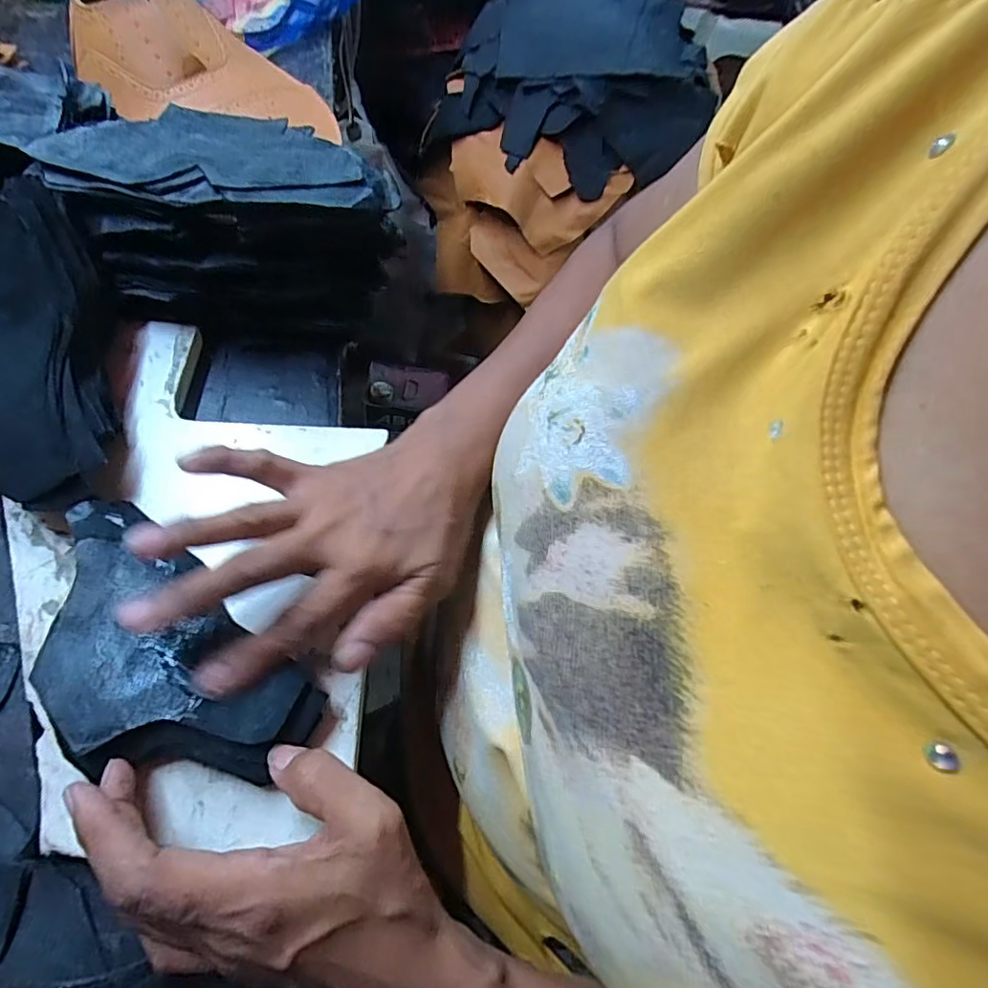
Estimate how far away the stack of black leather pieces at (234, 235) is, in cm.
37.8
